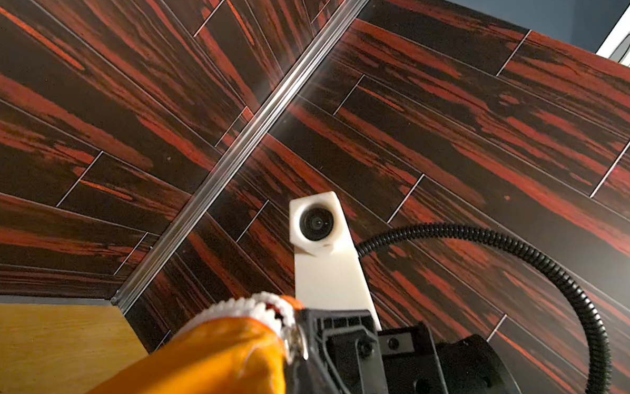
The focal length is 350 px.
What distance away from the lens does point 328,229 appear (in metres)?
0.22

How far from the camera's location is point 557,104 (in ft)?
2.20

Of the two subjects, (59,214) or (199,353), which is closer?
(199,353)

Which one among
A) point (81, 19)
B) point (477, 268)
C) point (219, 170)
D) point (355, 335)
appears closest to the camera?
point (355, 335)

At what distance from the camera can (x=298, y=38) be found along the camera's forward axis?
764 millimetres

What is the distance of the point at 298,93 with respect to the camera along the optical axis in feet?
2.70

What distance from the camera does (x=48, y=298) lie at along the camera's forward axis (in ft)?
1.98

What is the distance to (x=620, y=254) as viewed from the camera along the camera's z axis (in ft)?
1.96

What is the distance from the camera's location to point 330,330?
0.476ft

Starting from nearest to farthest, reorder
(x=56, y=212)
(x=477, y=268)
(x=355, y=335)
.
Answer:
(x=355, y=335), (x=56, y=212), (x=477, y=268)

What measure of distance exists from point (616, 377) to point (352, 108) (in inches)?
22.90

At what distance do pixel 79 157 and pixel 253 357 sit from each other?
0.55 m

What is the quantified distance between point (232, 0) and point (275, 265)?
467mm

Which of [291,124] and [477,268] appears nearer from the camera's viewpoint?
[477,268]

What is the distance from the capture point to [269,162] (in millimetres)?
791

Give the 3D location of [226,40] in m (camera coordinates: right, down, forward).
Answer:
(-0.158, -0.262, 0.606)

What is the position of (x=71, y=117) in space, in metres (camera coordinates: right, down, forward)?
(-0.342, -0.105, 0.460)

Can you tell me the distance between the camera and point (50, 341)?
0.52 metres

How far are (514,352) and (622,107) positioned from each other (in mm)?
425

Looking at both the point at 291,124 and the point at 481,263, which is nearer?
the point at 481,263

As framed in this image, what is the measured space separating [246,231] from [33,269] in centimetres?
38.4

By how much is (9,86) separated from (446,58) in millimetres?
742

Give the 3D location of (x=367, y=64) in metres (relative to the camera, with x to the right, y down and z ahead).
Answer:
(0.114, -0.278, 0.793)
